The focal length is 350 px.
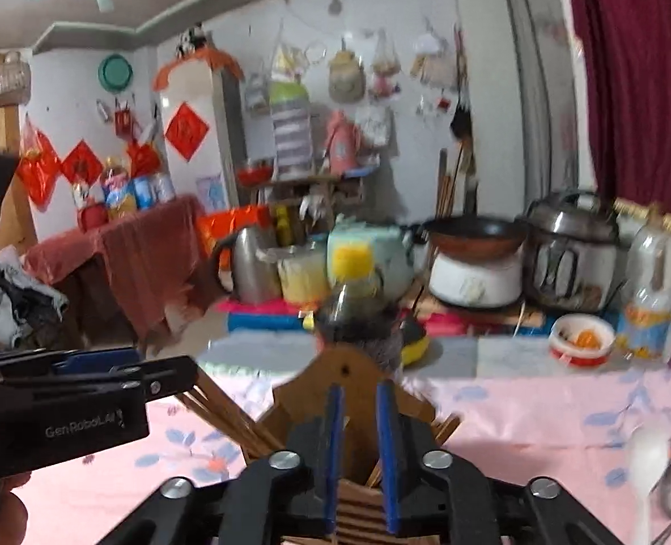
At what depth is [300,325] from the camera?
0.861 metres

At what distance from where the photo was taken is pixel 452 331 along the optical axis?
71.2cm

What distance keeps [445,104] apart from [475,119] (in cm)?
26.1

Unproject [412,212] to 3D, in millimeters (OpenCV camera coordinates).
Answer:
(520, -412, 2315)

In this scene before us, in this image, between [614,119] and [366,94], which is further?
[366,94]

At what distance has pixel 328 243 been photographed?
902 millimetres

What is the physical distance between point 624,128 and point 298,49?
2176 mm

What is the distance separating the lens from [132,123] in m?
2.423

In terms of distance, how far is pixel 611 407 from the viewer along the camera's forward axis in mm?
351

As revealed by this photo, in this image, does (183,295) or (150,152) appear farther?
(150,152)

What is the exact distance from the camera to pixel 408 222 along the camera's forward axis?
234.4 centimetres

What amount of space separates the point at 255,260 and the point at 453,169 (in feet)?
5.308

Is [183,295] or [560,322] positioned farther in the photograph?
[183,295]

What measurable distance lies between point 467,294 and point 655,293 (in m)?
0.409

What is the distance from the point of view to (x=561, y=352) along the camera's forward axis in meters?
0.471

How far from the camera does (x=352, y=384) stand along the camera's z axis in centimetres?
26.4

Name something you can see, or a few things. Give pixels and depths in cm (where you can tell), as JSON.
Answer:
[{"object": "holder", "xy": [352, 384], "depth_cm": 26.3}, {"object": "tabletop", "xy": [529, 412], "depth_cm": 39.2}, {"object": "white spoon", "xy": [642, 479]}]

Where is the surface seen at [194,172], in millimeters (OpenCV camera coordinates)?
(-1010, -727, 2294)
